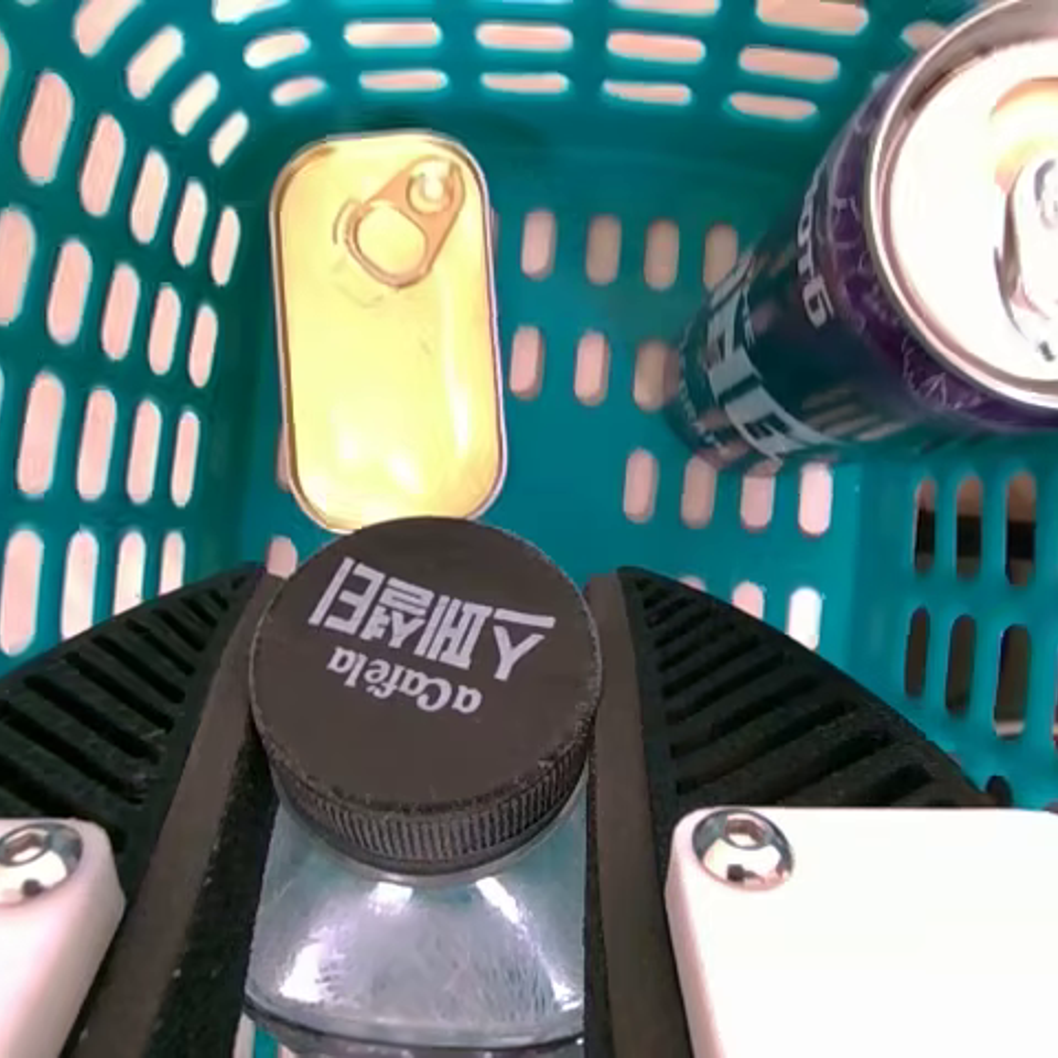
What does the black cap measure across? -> 3.7 centimeters
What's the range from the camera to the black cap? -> 9.7 centimeters
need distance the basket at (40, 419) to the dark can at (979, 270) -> 17.6 centimeters
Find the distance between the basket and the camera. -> 18.2 centimeters
